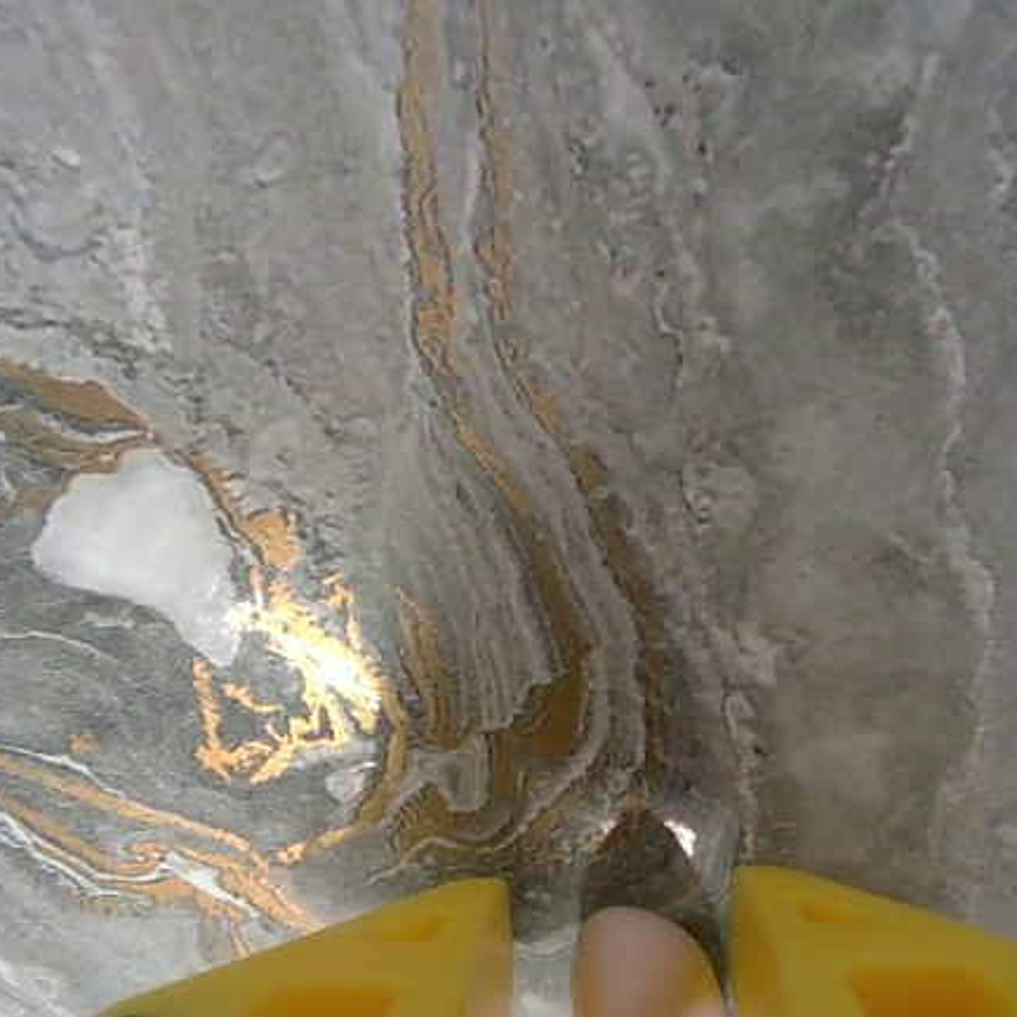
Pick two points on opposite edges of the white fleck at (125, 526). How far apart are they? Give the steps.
Real size ≈ 1.7 cm
Opposite edges: (65, 495), (228, 579)
Size in the image = sqrt((228 - 65)^2 + (579 - 495)^2) = 183 px
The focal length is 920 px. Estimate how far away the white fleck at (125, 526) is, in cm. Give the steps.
Distance from the camera = focal length * real size / size in the image = 920 * 1.7 / 183 = 8.5 cm
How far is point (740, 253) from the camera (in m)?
0.073
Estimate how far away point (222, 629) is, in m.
0.088
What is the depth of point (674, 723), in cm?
8.7
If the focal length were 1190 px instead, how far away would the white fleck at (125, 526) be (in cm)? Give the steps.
Distance from the camera = focal length * real size / size in the image = 1190 * 1.7 / 183 = 11.1 cm
